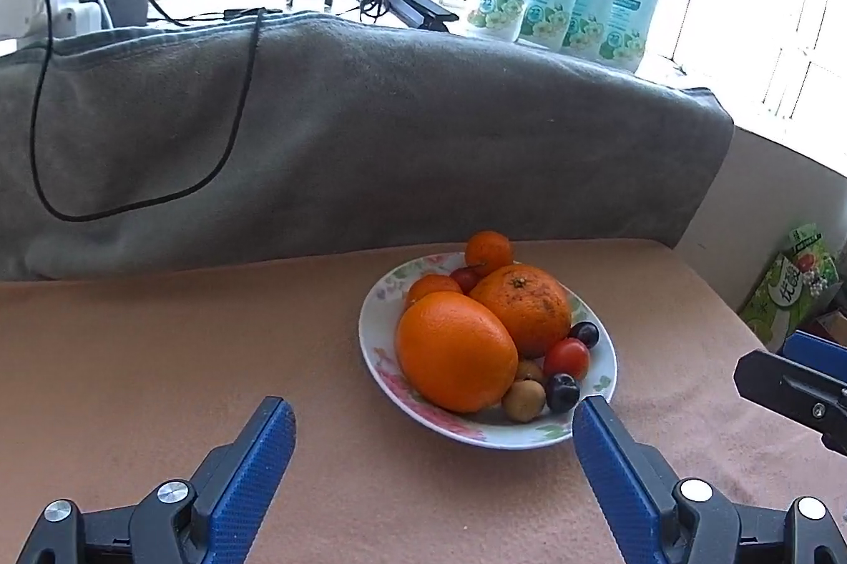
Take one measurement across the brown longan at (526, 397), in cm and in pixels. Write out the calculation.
Real size ≈ 2.8 cm
Edges: (511, 420), (538, 382)
Size in pixels = √((538 - 511)² + (420 - 382)²) = 47 px
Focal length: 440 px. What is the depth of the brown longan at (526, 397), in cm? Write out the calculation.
Distance = focal length × real size / size in pixels = 440 × 2.8 / 47 = 26.2 cm
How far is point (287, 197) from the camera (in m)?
0.290
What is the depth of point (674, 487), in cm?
7.3
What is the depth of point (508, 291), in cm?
28.8
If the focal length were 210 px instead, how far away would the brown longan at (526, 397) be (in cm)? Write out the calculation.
Distance = focal length × real size / size in pixels = 210 × 2.8 / 47 = 12.5 cm
